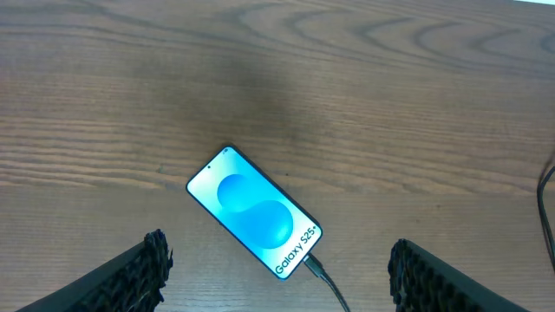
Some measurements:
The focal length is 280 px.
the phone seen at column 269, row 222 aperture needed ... 75 millimeters.
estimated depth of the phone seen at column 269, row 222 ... 324 millimeters.
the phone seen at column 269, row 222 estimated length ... 156 millimeters.
